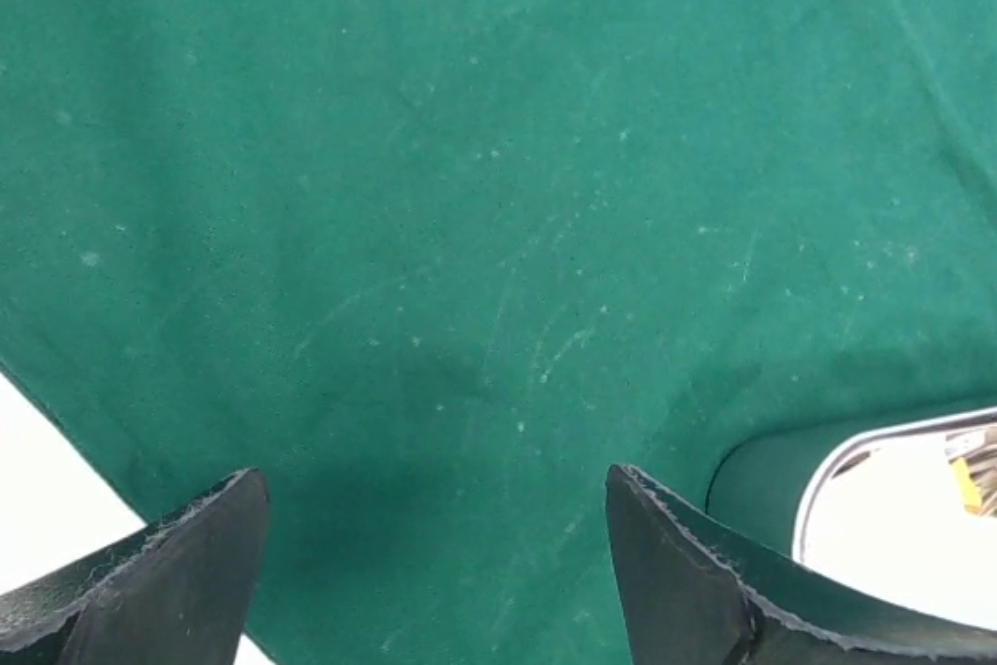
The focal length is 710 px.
[INFO] jaw tips to the tray at (868,447) forward along the gripper's axis: 37 mm.
[INFO] the tray at (868,447) left/right from fingers: Right by 123 mm.
